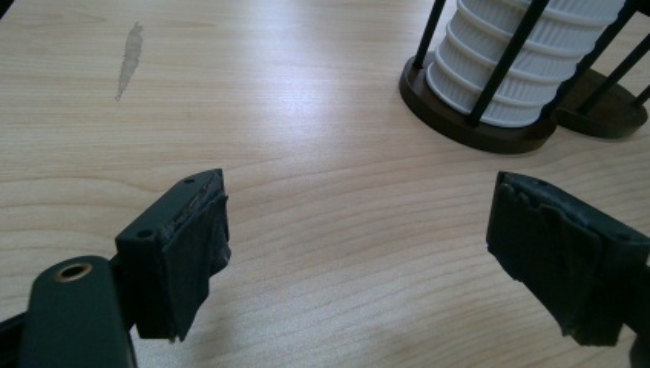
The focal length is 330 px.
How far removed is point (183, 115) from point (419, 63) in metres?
0.163

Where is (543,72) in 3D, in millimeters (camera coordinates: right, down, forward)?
(117, -60, 178)

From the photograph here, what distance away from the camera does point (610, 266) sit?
0.062m

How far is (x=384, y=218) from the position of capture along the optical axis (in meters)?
0.153

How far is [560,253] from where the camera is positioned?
0.072 meters

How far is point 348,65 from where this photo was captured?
24.6cm

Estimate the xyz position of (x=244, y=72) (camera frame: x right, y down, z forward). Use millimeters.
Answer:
(-52, -72, 214)

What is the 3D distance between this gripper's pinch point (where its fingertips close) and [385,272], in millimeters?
38

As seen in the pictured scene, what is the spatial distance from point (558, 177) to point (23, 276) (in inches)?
10.19

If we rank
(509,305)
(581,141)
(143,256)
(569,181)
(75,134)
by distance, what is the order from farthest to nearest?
(581,141) > (569,181) > (75,134) > (509,305) > (143,256)

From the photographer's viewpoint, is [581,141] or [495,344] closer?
[495,344]

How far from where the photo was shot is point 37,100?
0.540 ft

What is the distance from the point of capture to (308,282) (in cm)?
12.5

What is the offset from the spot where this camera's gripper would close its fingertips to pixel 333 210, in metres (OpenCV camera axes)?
(-0.006, 0.005, 0.037)

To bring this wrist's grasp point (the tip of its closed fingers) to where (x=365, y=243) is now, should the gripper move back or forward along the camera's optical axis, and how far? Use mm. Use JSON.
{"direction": "forward", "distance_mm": 28}

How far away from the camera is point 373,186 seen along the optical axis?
0.544 feet

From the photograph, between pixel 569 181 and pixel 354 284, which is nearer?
pixel 354 284

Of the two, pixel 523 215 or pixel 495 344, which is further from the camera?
pixel 495 344

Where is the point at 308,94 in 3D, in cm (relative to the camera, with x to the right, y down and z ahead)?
(-1.0, -5.7, 21.1)

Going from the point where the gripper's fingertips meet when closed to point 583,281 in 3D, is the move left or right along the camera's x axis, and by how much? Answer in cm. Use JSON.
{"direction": "right", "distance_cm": 4.2}

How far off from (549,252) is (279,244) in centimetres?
9.1

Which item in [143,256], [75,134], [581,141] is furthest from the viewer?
[581,141]

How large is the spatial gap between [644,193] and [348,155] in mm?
185

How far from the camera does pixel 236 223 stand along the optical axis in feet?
0.450

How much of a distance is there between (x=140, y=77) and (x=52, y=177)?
0.081m

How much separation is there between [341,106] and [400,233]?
0.095m

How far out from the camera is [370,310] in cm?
12.2
